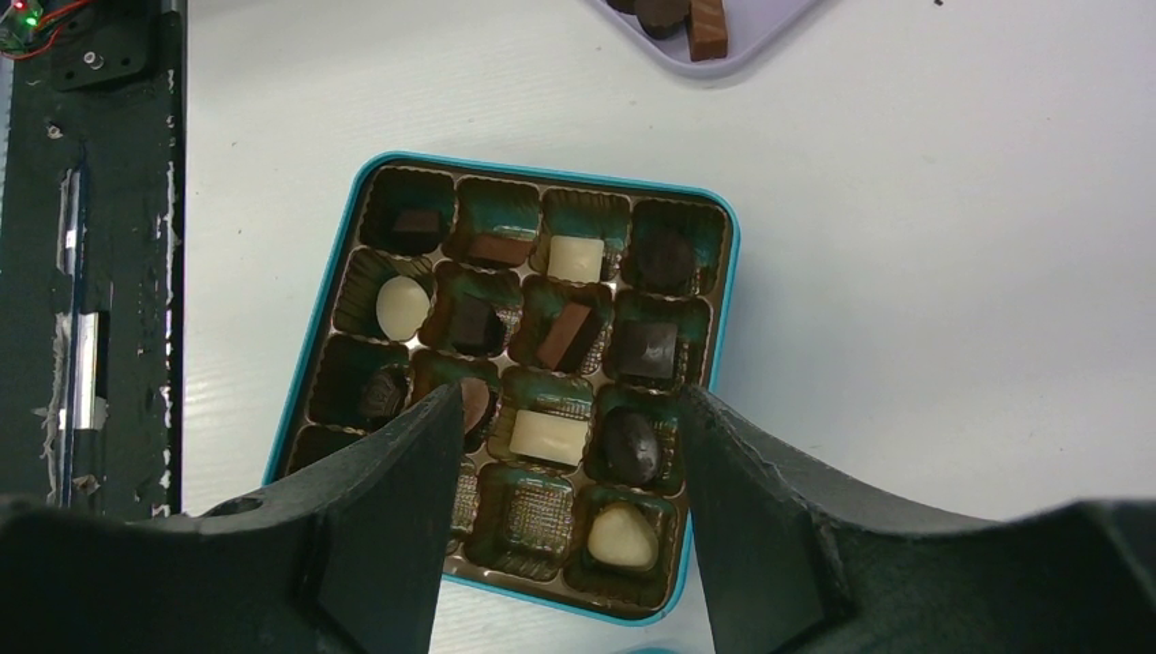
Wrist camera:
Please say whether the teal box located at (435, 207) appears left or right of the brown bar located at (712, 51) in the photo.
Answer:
left
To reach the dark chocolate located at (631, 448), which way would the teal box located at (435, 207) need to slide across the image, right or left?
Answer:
right
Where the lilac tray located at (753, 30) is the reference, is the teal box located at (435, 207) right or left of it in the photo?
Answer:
left
